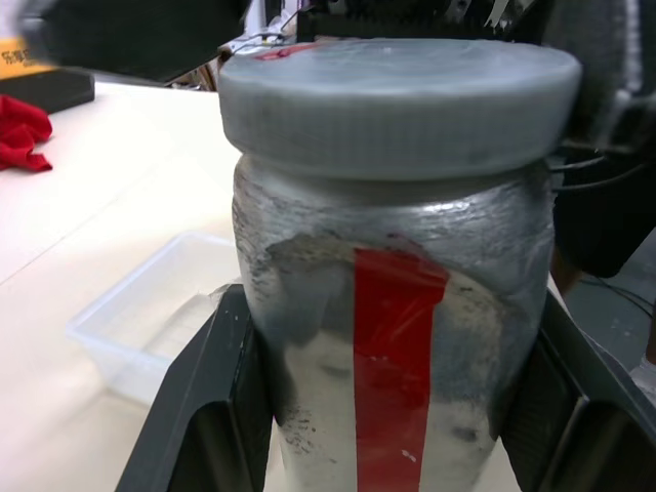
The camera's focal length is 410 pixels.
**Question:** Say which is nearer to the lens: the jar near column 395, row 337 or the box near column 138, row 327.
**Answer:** The jar.

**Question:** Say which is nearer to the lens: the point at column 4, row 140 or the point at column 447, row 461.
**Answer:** The point at column 447, row 461.

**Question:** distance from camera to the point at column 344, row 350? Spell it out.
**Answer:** Sixty-one millimetres.

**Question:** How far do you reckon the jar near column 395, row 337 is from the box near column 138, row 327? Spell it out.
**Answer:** Two hundred thirty-seven millimetres.

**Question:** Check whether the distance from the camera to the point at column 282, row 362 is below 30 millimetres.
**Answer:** Nope.

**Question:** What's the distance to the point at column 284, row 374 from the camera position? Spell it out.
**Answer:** Sixty-nine millimetres.

